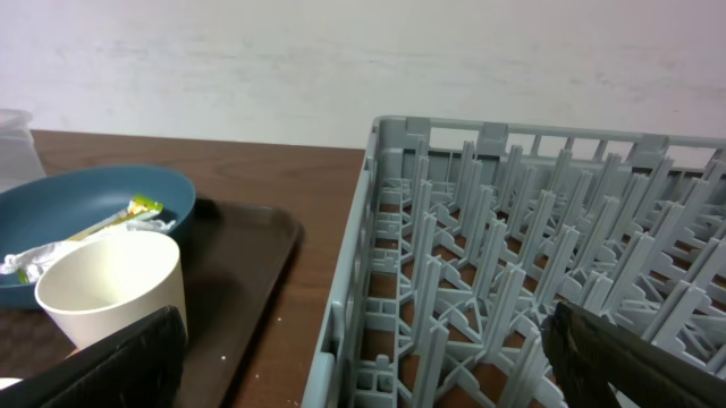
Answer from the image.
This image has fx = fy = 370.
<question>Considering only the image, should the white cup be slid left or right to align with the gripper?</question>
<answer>right</answer>
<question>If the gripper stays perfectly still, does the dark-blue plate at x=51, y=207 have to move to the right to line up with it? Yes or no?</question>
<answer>yes</answer>
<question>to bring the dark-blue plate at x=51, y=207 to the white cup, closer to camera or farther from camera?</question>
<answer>closer</answer>
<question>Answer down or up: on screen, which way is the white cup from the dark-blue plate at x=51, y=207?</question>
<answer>down</answer>
